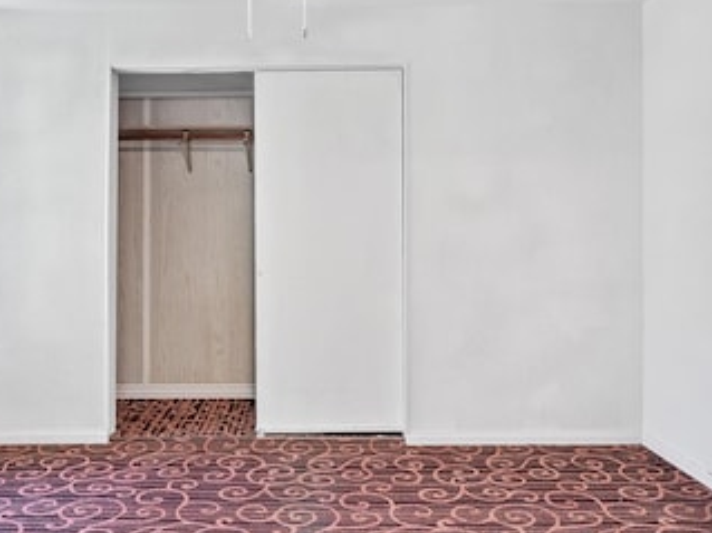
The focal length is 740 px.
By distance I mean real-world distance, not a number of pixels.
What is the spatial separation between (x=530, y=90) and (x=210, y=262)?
268cm

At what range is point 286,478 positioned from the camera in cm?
385

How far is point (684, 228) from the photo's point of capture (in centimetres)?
410

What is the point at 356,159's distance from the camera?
15.3 ft

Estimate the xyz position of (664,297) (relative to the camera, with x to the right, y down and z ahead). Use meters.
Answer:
(1.72, 0.18, 4.34)

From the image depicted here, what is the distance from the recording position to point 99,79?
4385 millimetres

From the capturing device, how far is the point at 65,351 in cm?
436

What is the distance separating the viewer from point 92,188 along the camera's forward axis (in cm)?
437

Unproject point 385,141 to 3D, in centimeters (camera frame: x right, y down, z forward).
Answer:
(17, -78, 465)

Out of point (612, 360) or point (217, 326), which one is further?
point (217, 326)

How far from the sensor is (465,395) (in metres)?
4.56

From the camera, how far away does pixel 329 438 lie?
461 cm

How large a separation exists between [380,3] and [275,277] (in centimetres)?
178

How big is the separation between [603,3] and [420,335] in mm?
2254

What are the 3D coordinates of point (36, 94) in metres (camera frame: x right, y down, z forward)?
(-1.95, -1.05, 4.34)

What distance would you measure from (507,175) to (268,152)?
1.47 m

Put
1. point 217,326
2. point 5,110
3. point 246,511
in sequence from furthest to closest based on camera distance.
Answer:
point 217,326, point 5,110, point 246,511

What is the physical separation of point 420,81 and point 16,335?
2.91m

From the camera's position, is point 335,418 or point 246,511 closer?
point 246,511

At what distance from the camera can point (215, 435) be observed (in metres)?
4.66

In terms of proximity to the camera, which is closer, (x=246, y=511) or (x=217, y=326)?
(x=246, y=511)

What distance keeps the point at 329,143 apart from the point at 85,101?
152 cm

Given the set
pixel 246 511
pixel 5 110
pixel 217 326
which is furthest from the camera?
pixel 217 326
